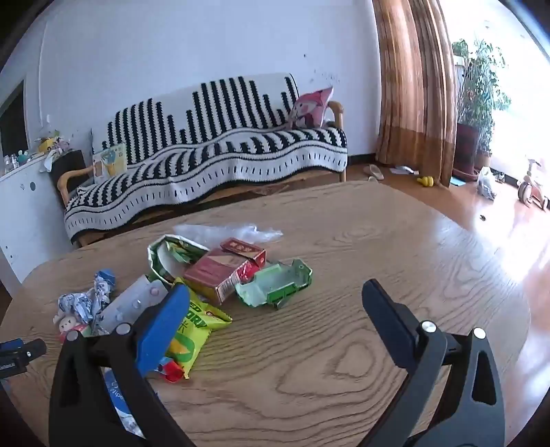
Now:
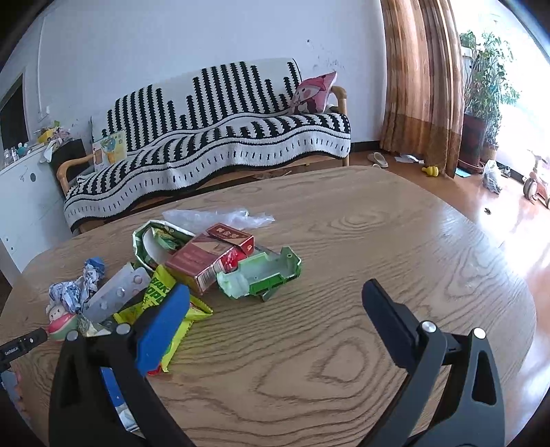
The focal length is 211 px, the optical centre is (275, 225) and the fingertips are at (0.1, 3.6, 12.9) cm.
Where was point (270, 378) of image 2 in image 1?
[288, 378]
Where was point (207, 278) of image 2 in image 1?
[226, 289]
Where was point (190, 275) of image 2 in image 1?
[210, 286]
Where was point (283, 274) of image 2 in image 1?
[297, 284]
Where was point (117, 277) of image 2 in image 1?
[132, 290]
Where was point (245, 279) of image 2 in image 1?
[260, 289]
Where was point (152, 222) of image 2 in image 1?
[167, 237]
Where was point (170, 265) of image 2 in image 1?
[189, 277]
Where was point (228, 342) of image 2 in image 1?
[247, 347]
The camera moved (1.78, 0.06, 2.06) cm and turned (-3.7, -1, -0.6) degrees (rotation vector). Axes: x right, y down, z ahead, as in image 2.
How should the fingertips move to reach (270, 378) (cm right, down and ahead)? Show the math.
Same point in image 1: (288, 378)
Lens distortion: too large to triangulate
Depth by eye ≈ 14.2 cm
Right of the camera ≈ -0.5 cm
Down from the camera ≈ 12.8 cm
Offset = (right, down, depth) - fingertips = (-0.5, 12.8, 14.2) - (0.1, 3.6, 12.9) = (-0.6, 9.2, 1.3) cm
Is that point where the fingertips would close? no
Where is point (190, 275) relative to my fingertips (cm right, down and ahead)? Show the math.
Same point in image 1: (210, 286)
Lens distortion: too large to triangulate
Depth by eye ≈ 18.4 cm
Right of the camera ≈ -8.0 cm
Down from the camera ≈ 4.7 cm
Offset = (right, down, depth) - fingertips = (-8.0, 4.7, 18.4) - (0.1, 3.6, 12.9) = (-8.1, 1.1, 5.5) cm
Is that point where the fingertips would close? no
